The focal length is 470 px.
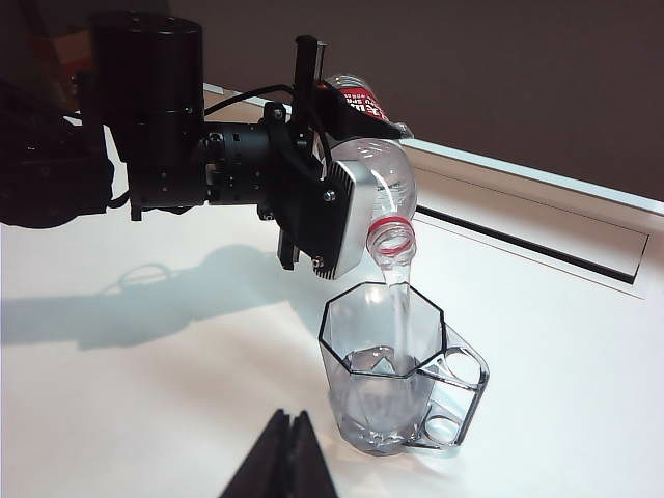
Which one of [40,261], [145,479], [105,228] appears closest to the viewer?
[145,479]

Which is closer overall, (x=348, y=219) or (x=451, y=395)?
(x=348, y=219)

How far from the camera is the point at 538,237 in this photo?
0.526 metres

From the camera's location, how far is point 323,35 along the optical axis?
66.1 cm

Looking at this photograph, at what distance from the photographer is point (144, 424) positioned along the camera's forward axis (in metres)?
0.363

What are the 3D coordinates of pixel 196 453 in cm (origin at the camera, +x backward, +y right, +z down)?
(-34.3, -10.2, 14.9)

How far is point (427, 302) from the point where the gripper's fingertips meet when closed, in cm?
22.6

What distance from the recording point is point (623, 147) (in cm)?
52.1

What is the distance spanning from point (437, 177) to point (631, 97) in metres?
0.230

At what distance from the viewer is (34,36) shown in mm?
2307

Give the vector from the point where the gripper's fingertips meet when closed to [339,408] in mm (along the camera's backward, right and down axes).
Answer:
(-223, 10, 71)

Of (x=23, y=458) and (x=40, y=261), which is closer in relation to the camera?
(x=23, y=458)

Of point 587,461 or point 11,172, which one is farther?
point 587,461

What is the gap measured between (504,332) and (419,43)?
14.52 inches

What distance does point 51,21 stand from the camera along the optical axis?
2322mm

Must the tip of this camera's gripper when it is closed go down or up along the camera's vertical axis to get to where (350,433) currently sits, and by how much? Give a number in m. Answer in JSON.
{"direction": "down", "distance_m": 0.094}

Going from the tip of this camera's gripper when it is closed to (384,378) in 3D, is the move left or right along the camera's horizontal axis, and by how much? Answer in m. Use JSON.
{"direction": "right", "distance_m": 0.035}

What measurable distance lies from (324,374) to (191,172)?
0.638 feet

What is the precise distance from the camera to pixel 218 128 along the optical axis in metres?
0.310

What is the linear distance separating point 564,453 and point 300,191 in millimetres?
261

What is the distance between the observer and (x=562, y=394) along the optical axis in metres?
0.372

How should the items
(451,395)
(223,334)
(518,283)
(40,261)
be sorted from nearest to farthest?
1. (451,395)
2. (223,334)
3. (518,283)
4. (40,261)

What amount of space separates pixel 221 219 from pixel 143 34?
0.331 m

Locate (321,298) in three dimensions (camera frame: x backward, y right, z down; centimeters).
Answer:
(-46.2, -1.7, 5.0)

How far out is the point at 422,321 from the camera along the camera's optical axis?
321 millimetres

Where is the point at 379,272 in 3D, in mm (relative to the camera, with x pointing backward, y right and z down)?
(-490, 43, 26)

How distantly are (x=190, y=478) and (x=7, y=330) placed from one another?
249 millimetres
